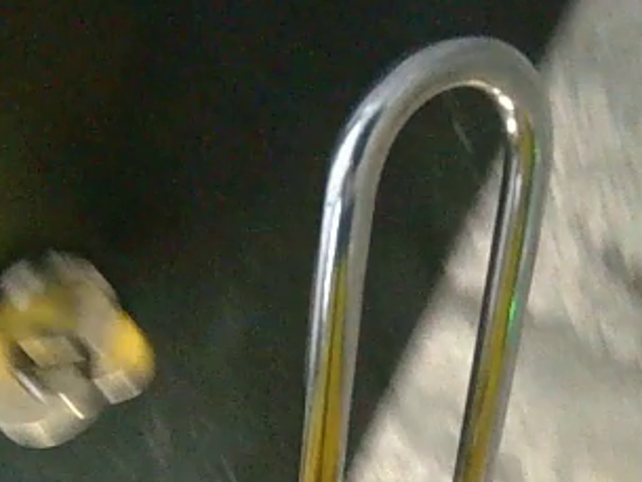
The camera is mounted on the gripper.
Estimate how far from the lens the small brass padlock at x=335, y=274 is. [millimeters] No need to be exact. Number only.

71

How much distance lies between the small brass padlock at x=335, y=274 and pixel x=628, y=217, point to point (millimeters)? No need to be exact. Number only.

41

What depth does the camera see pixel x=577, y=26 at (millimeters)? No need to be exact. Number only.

100

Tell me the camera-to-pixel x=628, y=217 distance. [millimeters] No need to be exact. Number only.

94

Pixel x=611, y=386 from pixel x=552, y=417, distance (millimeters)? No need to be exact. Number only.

10

